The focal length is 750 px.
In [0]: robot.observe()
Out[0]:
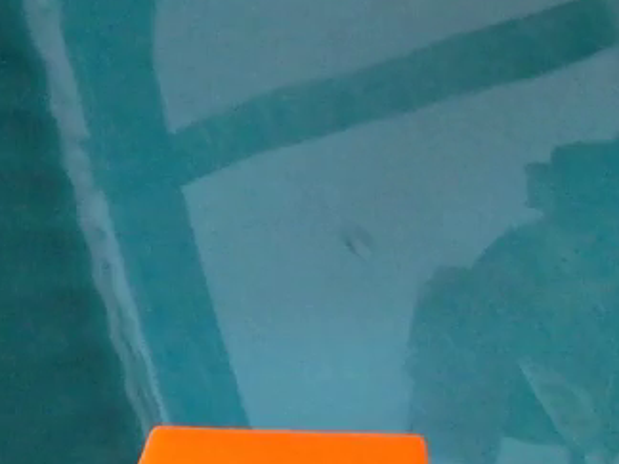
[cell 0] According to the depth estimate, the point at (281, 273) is 0.180 m from the camera.
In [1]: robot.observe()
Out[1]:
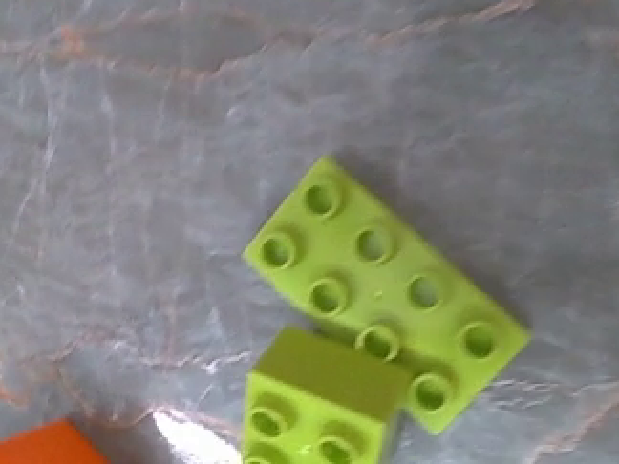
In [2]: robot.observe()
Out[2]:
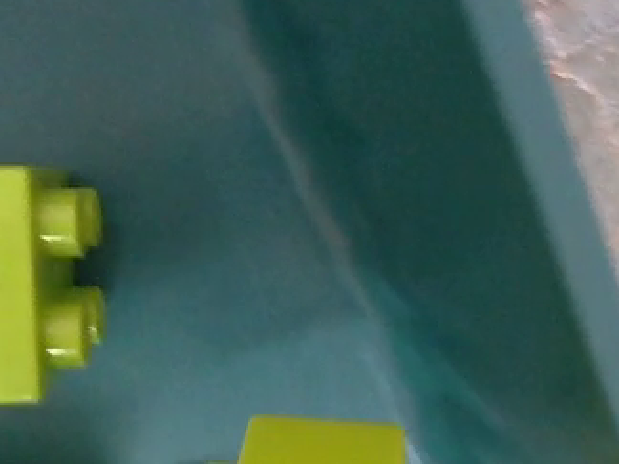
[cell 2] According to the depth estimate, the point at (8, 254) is 0.097 m from the camera.
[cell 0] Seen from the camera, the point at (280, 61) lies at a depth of 0.178 m.
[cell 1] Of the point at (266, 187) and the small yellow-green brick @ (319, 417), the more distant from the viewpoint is the point at (266, 187).
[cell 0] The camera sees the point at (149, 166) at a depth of 0.190 m.
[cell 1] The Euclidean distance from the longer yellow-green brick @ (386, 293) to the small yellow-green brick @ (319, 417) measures 0.034 m.
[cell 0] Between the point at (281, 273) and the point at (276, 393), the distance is 0.030 m.
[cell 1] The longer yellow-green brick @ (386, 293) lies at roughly 0.171 m from the camera.
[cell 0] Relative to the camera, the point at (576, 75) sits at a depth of 0.155 m.
